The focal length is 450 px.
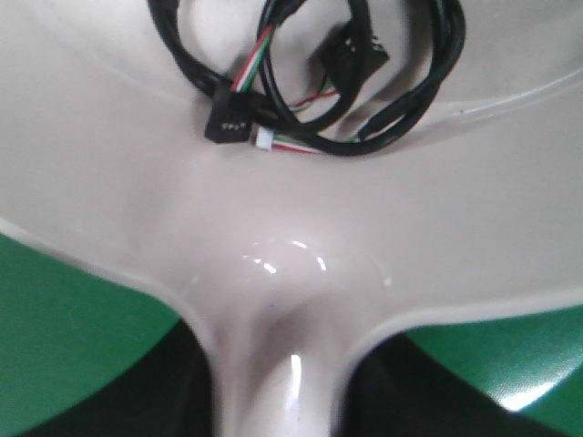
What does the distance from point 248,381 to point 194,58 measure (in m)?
0.094

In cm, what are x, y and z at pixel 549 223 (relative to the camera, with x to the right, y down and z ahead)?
(5.8, 0.6, 9.7)

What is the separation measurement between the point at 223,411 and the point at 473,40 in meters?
0.121

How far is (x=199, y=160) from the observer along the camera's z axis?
0.139 meters

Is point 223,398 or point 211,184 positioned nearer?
point 223,398

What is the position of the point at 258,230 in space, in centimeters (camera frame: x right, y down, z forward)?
(-0.6, 0.9, 12.7)

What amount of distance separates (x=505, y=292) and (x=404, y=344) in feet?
0.096

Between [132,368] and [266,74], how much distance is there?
9.0cm

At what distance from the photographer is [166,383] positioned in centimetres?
7.0

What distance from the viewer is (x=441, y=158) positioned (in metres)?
0.135

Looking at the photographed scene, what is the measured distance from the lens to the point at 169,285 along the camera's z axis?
3.88 inches

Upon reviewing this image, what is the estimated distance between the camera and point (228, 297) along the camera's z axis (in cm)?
10.3

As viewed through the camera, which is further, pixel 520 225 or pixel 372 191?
pixel 372 191

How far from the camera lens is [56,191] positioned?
10.3cm

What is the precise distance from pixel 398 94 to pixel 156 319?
152 mm

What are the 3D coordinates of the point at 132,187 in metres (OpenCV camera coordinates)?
(-0.038, -0.003, 0.118)

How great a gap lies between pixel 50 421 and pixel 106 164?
0.225ft

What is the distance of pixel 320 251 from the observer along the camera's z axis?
0.121 metres

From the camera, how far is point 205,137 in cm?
14.6

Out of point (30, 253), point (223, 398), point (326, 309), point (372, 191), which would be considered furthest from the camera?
point (30, 253)

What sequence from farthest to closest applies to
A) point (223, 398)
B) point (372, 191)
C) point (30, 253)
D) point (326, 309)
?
point (30, 253)
point (372, 191)
point (326, 309)
point (223, 398)

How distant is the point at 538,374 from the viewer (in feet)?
0.606

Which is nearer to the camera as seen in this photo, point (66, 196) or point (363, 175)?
point (66, 196)
